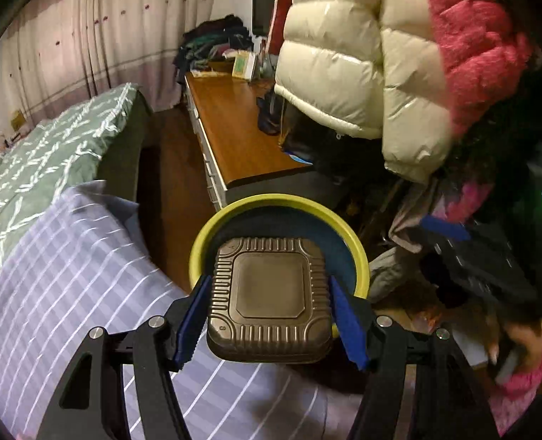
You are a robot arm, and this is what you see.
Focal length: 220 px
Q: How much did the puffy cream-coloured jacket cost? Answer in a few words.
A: Can't tell from the photo.
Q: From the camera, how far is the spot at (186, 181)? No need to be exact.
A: 147 centimeters
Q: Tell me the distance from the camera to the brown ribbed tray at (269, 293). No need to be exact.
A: 10 centimeters
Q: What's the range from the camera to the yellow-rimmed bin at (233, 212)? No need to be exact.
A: 33 centimeters
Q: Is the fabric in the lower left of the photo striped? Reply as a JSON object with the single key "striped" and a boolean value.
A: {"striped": true}
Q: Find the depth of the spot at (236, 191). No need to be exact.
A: 59 centimeters
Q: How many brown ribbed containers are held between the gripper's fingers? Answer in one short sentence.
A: There is one brown ribbed container held between the fingers.
